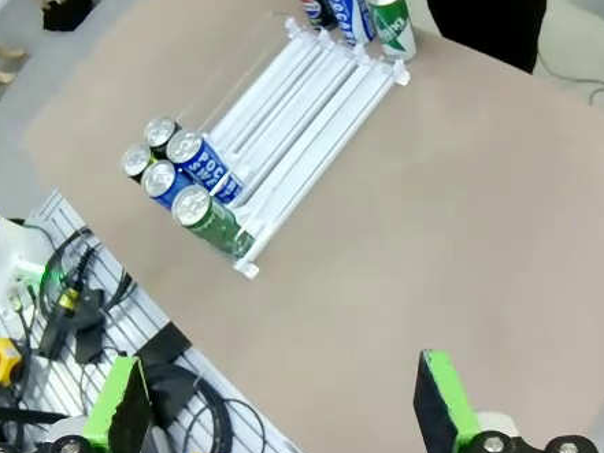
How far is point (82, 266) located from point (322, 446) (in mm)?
664

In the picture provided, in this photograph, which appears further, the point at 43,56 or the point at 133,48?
the point at 43,56

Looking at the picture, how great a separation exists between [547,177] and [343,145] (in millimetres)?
290

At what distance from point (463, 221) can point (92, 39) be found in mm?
2737

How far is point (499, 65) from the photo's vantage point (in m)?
0.67

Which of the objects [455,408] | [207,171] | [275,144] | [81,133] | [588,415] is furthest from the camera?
[81,133]

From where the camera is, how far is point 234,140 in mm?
779

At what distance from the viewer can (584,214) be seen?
56.1 cm

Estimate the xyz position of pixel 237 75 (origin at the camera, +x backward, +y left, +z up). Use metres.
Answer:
(-0.842, 0.112, 0.263)

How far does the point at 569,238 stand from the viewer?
55.8 centimetres

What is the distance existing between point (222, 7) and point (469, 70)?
522 mm

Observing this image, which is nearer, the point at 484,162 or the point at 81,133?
the point at 484,162

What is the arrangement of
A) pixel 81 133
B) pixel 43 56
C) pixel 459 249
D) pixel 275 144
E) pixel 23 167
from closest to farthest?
pixel 459 249 → pixel 275 144 → pixel 81 133 → pixel 23 167 → pixel 43 56

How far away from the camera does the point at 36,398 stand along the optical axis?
3.000ft

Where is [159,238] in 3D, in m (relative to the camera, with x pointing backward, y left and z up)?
(-0.768, 0.225, -0.020)

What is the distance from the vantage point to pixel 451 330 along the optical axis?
0.57 metres

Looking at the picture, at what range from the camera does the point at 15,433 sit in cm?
88.5

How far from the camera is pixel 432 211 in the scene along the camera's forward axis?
0.63m

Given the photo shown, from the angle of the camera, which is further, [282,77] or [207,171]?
[282,77]

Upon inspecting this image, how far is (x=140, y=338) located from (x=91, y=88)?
54.5cm

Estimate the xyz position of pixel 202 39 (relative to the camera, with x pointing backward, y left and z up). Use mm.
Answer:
(-918, 196, 367)

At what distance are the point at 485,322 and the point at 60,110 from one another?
95.0 cm

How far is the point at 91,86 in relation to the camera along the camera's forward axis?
39.23 inches
